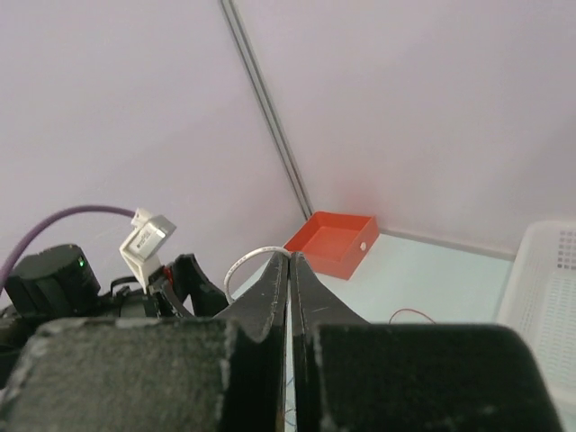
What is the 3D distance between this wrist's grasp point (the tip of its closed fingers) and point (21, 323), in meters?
0.335

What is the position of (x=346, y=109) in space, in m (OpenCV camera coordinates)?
(0.126, -0.254, 0.820)

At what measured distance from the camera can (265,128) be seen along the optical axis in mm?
1009

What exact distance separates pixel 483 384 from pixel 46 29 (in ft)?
2.755

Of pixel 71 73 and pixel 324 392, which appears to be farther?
pixel 71 73

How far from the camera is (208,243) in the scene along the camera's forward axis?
0.942 m

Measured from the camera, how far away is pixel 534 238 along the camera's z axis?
64.3 cm

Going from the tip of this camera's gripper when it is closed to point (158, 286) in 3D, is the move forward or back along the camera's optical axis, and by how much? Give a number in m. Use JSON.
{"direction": "forward", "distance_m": 0.196}

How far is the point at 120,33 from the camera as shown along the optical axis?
0.715 meters

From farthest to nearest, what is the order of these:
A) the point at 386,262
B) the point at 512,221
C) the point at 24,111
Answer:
1. the point at 386,262
2. the point at 512,221
3. the point at 24,111

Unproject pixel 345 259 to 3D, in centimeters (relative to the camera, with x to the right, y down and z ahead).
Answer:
(12.6, 9.8, 84.0)

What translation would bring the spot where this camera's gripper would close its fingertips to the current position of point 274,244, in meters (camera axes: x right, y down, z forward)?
(-0.055, 0.065, 0.956)

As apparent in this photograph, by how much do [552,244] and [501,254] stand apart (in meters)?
0.118

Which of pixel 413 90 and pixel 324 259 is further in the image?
pixel 324 259

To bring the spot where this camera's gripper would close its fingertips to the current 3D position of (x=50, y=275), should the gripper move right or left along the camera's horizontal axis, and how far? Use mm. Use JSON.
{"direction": "left", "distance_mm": 216}

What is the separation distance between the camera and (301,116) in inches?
36.72

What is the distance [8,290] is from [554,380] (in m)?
0.706

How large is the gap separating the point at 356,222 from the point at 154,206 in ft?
1.727

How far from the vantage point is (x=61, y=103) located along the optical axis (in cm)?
66.6

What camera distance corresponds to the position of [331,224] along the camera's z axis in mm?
1040

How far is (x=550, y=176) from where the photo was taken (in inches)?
24.30

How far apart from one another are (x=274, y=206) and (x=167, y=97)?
436 millimetres

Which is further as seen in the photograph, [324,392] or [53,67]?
[53,67]

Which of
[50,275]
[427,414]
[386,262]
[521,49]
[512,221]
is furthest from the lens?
[386,262]

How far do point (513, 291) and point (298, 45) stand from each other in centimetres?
66.2

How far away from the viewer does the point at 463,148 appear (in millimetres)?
688

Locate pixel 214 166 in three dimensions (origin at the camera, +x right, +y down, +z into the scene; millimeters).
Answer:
(-202, -136, 917)
